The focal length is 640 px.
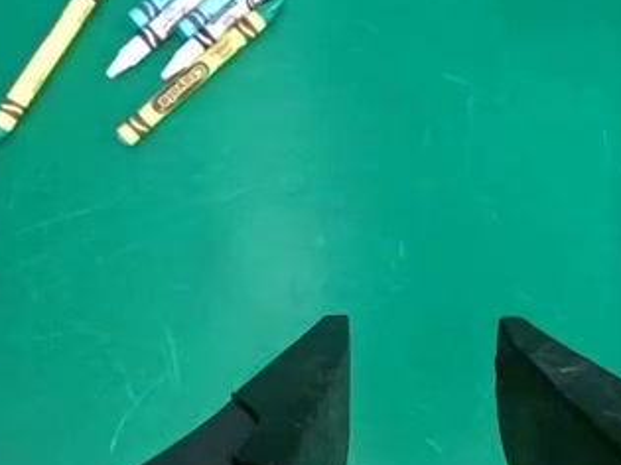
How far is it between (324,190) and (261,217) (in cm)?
2.8

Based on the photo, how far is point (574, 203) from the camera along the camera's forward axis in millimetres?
256

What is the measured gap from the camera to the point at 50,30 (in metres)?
0.286

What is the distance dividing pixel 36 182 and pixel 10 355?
0.071m

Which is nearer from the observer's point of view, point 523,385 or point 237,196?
point 523,385

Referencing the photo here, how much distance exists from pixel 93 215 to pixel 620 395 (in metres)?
0.237

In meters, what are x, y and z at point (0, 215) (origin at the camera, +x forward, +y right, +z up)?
(0.276, -0.126, 0.007)

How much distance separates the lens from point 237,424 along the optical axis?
0.069 metres

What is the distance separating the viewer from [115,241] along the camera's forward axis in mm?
270

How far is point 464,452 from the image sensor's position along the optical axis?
24.6 centimetres

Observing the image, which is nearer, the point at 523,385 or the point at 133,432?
the point at 523,385

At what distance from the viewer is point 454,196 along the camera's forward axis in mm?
261

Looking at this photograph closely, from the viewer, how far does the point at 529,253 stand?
0.836 feet

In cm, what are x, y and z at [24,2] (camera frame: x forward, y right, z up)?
(28.9, -12.2, 9.9)

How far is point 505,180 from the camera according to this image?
0.852ft

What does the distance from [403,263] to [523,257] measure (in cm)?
5.0

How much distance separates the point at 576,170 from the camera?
25.8cm

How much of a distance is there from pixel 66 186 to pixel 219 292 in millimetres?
79

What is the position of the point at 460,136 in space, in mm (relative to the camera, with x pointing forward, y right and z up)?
(264, 63, 40)

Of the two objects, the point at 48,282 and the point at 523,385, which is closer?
the point at 523,385

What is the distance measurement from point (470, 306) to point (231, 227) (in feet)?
0.337
